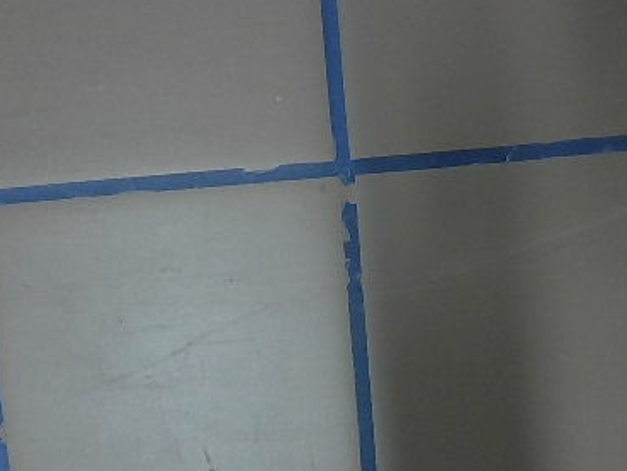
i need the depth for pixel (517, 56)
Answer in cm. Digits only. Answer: 48.9
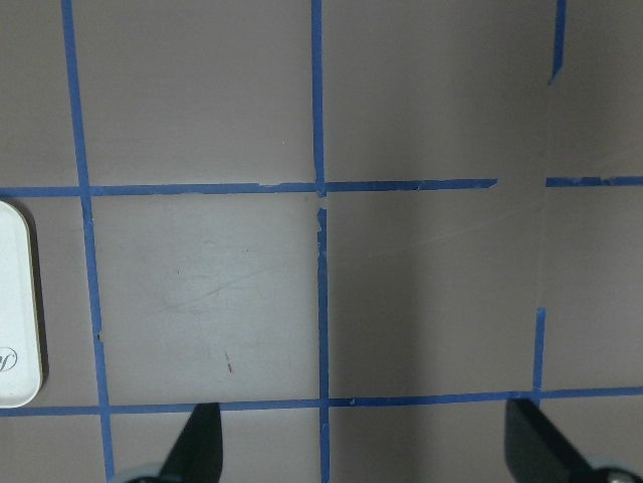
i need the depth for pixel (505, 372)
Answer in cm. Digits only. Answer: 52.3
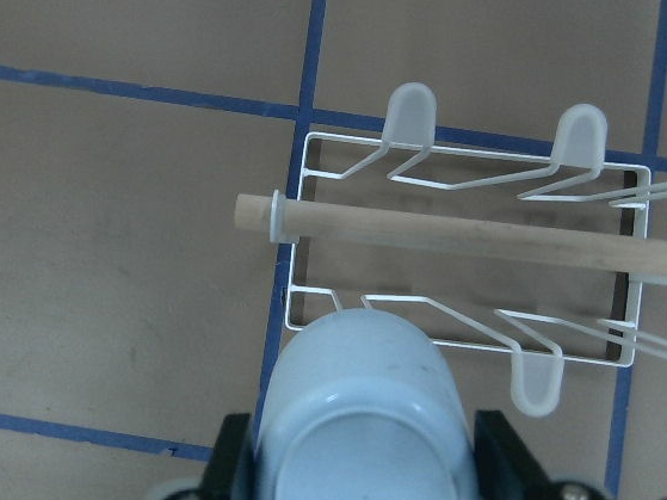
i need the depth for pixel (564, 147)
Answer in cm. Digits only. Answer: 21.8
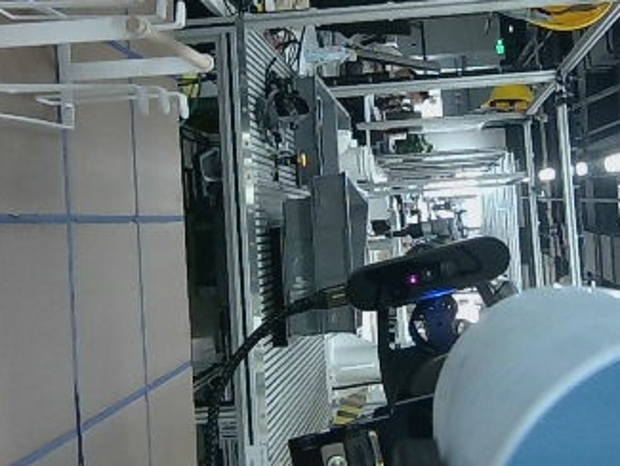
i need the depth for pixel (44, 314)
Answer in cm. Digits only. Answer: 96.5
